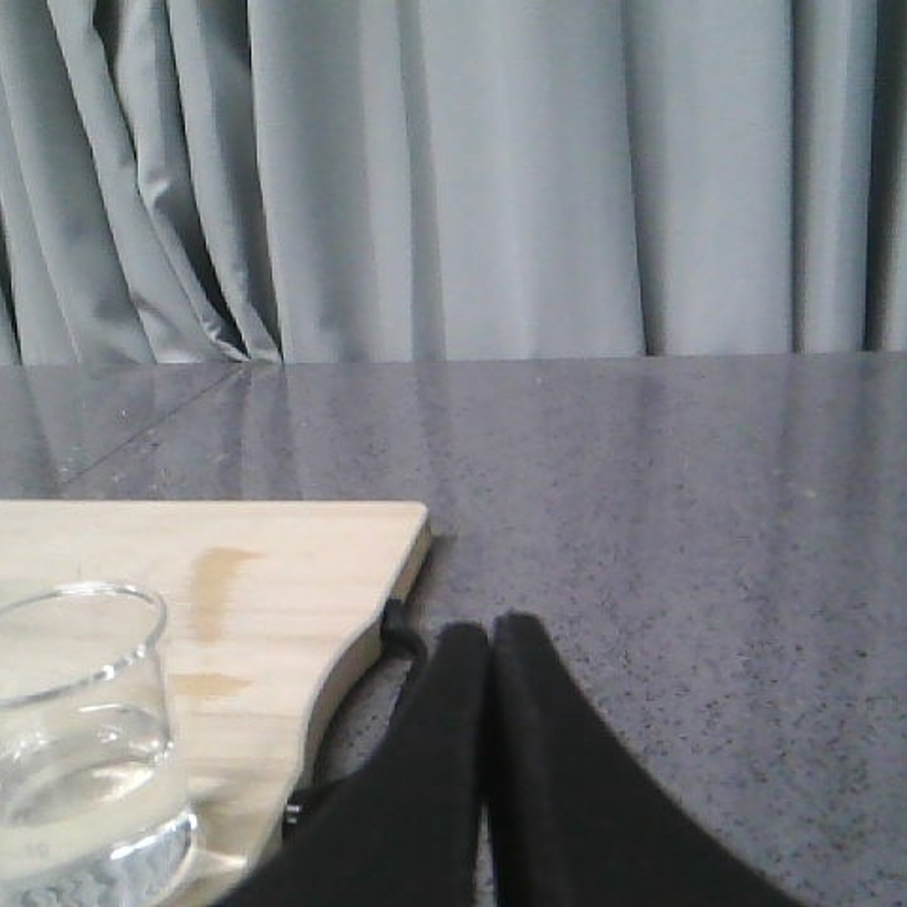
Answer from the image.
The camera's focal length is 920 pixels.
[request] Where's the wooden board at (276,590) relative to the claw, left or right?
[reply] left
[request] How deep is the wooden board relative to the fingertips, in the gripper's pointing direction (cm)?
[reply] 20.0
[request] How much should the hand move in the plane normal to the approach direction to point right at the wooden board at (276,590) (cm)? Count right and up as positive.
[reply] -8.0, -10.2
